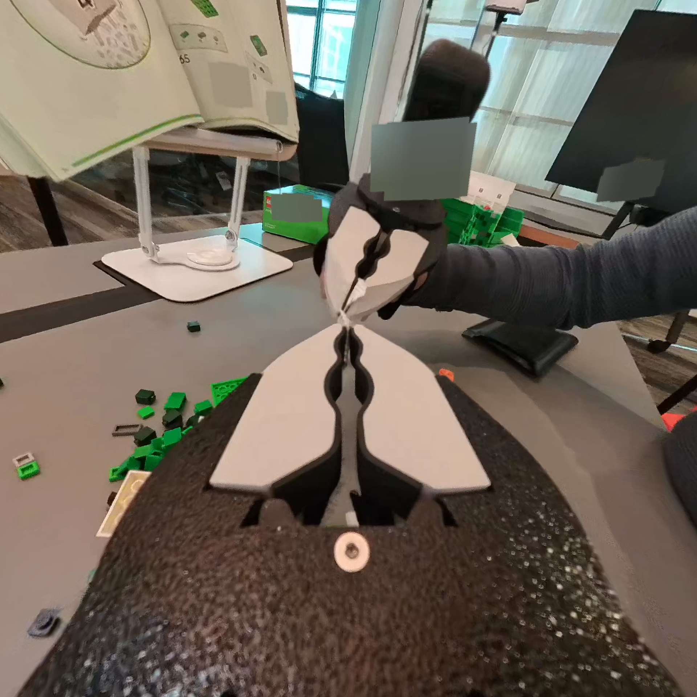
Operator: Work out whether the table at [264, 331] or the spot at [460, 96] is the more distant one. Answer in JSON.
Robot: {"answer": "table at [264, 331]"}
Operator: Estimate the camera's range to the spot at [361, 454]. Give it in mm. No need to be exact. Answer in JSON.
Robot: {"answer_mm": 72}
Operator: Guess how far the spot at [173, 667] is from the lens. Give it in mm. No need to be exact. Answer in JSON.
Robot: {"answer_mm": 38}
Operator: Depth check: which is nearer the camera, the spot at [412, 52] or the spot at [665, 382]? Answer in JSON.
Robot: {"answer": "spot at [665, 382]"}
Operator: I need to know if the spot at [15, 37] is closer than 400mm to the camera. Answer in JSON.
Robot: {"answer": true}
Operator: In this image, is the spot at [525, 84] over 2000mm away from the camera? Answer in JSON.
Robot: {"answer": true}
